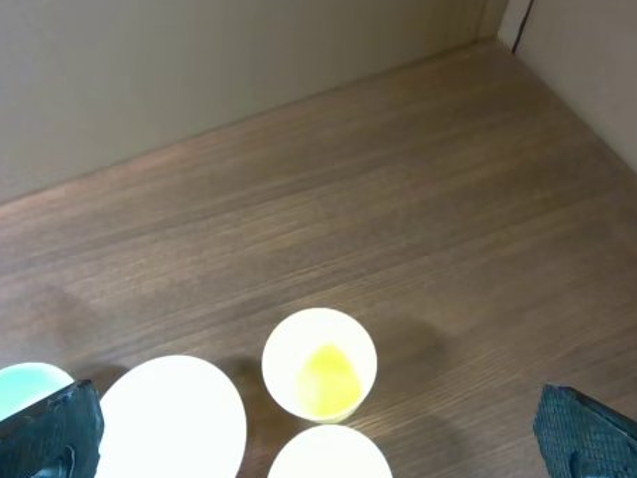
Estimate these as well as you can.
<question>Tell me how far into the scene the spot at column 449, row 214 sits, measured from the camera. Report lengths in metres.</question>
<answer>0.462</answer>
<question>For my depth test, please say which of the spot at column 83, row 94 and the spot at column 426, row 340 is the farther object.</question>
<answer>spot at column 83, row 94</answer>
<question>How far does the spot at column 454, row 352 lie from the point of view of this shot (metres)?</question>
<answer>0.387</answer>
